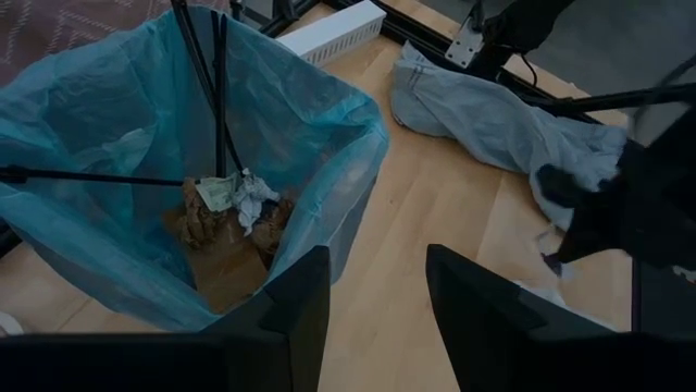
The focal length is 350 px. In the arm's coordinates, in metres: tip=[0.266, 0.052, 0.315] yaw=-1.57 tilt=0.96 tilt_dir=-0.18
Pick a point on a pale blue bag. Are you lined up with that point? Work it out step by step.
Pale blue bag: pixel (107, 114)
Spot straight below the gripper: (281, 381)
Error right in the image ~ -0.158 m
Error up in the image ~ 0.139 m
Image right, in the arm's axes = (cos(yaw), sin(yaw)) = (cos(-1.57), sin(-1.57)) = (0.001, -1.000)
Image up, in the arm's axes = (-sin(yaw), cos(yaw)) = (1.000, 0.001)
Move = error right * image right + error up * image up = -0.158 * (0.001, -1.000) + 0.139 * (1.000, 0.001) = (0.139, 0.158) m
Goal = tip + move = (0.266, 0.052) + (0.139, 0.158) = (0.405, 0.210) m
Length of the move = sqrt(0.139**2 + 0.158**2) = 0.210 m
Lined up (within 0.02 m)? 0.210 >= 0.02, so no
